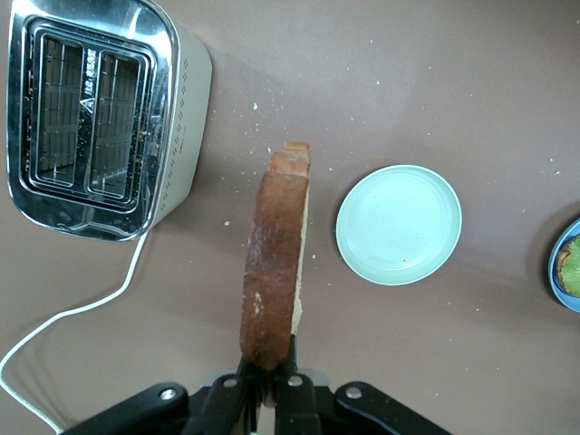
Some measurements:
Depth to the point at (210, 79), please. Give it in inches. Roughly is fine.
19
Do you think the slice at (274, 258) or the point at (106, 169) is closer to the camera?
slice at (274, 258)
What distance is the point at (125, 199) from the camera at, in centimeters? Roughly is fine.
36
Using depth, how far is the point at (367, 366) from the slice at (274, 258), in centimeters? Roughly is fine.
61
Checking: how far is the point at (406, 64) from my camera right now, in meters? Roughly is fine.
0.50
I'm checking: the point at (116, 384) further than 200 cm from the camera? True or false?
false
